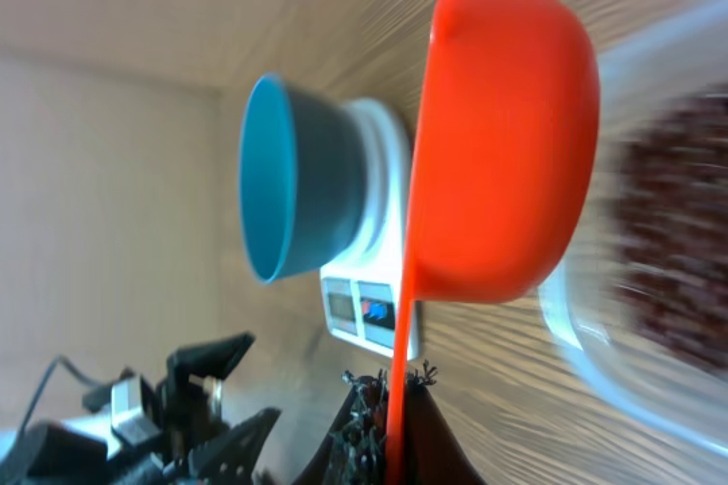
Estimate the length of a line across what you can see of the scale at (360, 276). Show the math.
Physical size ~ 21.9 cm
Edges: (353, 343), (378, 102)
Apparent size = sqrt((378 - 353)**2 + (343 - 102)**2) = 242 px
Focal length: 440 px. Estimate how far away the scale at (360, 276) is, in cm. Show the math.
Distance = focal length * physical size / apparent size = 440 * 21.9 / 242 = 39.8 cm
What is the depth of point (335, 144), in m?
0.312
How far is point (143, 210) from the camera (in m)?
0.963
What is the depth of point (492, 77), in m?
0.081
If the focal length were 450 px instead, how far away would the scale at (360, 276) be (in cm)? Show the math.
Distance = focal length * physical size / apparent size = 450 * 21.9 / 242 = 40.7 cm
